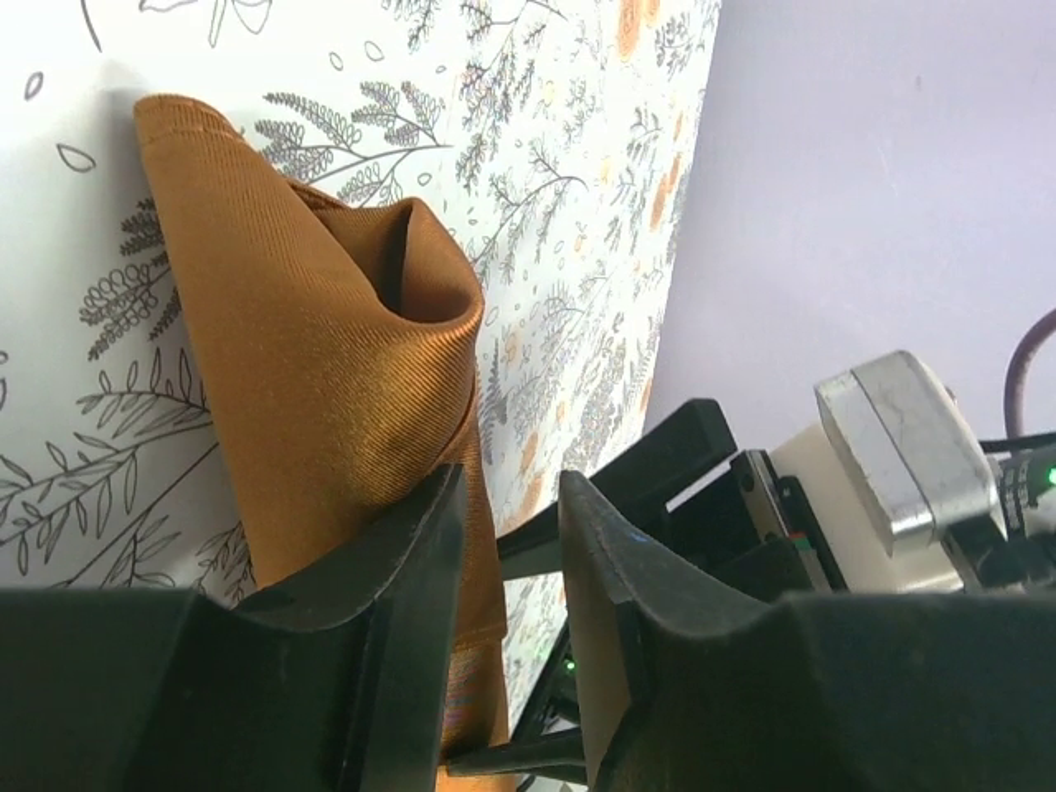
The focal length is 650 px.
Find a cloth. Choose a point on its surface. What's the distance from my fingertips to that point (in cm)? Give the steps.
Where the fingertips would meet: at (509, 480), depth: about 14.9 cm
Cloth: at (332, 314), depth: about 10.3 cm
Forward = object depth - fingertip depth = 10.3 - 14.9 = -4.6 cm
Right of the fingertips: about -2.8 cm
Down from the fingertips: about -3.2 cm
Distance = sqrt(forward^2 + right^2 + down^2) = sqrt((-4.6)^2 + (-2.8)^2 + (-3.2)^2) = 6.3 cm
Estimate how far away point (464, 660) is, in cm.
19.1
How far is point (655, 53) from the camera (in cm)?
34.7
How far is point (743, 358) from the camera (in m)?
0.657
